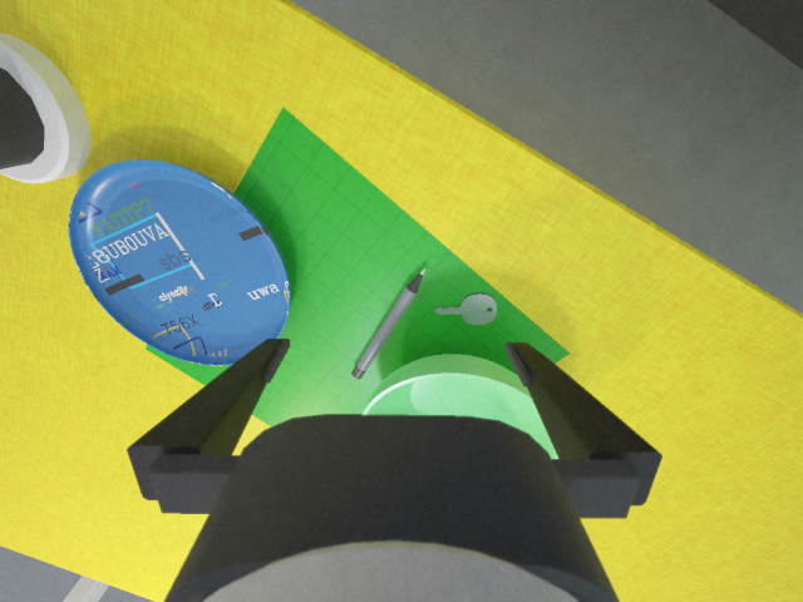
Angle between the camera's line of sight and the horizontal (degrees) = 59
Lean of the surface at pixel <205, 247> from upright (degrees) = 90
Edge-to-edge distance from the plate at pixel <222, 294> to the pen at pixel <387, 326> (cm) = 6.8
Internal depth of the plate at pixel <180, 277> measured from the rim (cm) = 1.4
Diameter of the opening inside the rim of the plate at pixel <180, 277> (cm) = 17.1
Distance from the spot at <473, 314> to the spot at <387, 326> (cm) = 6.8
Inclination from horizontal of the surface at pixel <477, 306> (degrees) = 0
